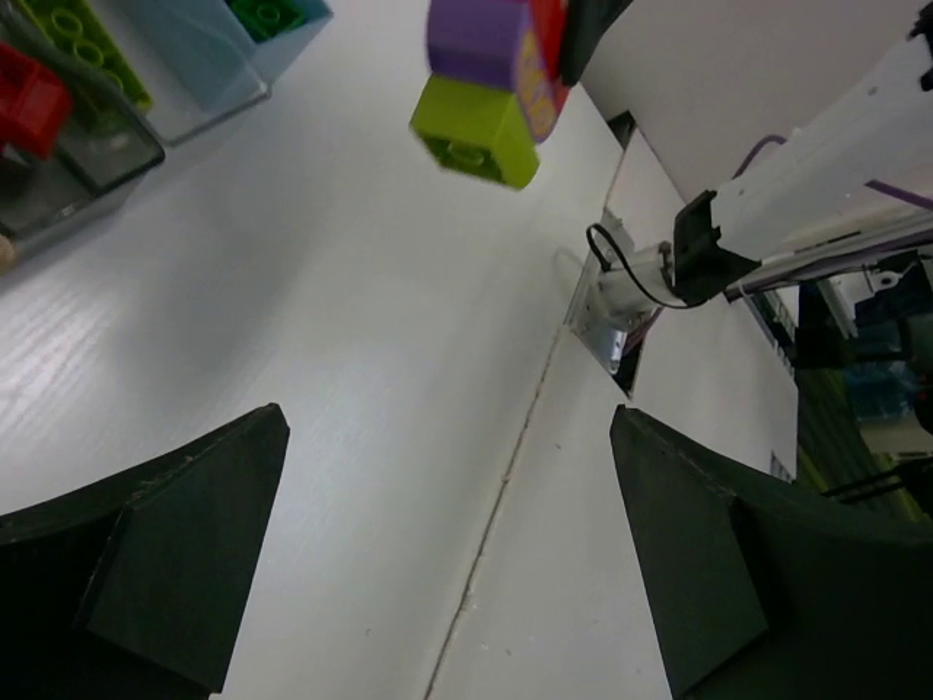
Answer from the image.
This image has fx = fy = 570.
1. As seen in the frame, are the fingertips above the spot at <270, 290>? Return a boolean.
false
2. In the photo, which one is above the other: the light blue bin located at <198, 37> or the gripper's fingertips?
the light blue bin located at <198, 37>
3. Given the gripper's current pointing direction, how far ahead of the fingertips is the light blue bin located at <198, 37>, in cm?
26 cm
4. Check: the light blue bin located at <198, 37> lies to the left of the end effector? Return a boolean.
true
